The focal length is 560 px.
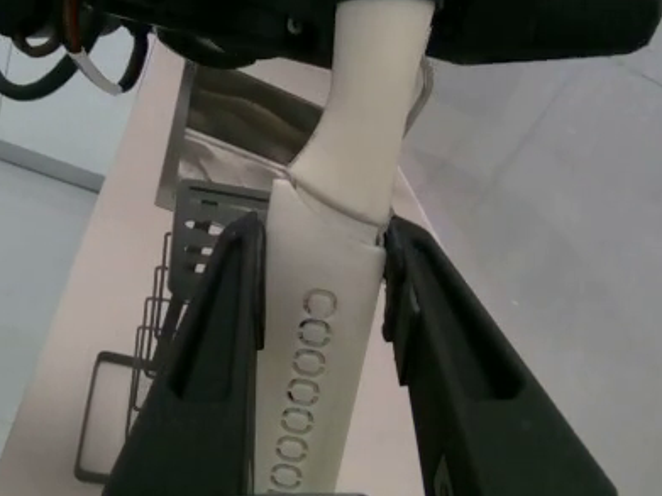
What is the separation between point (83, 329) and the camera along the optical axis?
472 mm

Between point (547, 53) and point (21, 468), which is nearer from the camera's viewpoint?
point (547, 53)

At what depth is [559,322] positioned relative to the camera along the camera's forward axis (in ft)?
2.49

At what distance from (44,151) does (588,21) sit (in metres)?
1.91

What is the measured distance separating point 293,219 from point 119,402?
1.260ft

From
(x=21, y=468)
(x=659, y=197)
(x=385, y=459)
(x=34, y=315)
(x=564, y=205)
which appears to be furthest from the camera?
(x=34, y=315)

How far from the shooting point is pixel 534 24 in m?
0.14

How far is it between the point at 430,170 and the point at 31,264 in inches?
44.90

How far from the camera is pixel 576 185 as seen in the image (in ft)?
2.67

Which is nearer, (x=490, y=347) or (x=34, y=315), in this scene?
(x=490, y=347)

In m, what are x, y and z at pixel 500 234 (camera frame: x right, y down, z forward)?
(0.280, -0.022, 0.947)

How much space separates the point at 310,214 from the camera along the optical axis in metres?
0.11

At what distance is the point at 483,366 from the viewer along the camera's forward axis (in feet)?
0.29

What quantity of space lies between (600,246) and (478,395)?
0.73 metres

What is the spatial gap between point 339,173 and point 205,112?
1.10m

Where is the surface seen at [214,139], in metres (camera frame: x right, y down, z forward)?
(-0.245, -0.224, 1.125)

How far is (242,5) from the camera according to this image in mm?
164

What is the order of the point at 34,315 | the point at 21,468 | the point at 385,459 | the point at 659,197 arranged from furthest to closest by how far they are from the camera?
1. the point at 34,315
2. the point at 659,197
3. the point at 385,459
4. the point at 21,468

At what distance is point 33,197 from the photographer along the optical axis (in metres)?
1.73

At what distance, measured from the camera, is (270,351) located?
0.396ft

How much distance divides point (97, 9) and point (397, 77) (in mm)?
113

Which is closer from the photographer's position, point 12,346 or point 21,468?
point 21,468

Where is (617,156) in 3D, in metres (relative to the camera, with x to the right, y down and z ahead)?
(0.377, -0.121, 0.760)
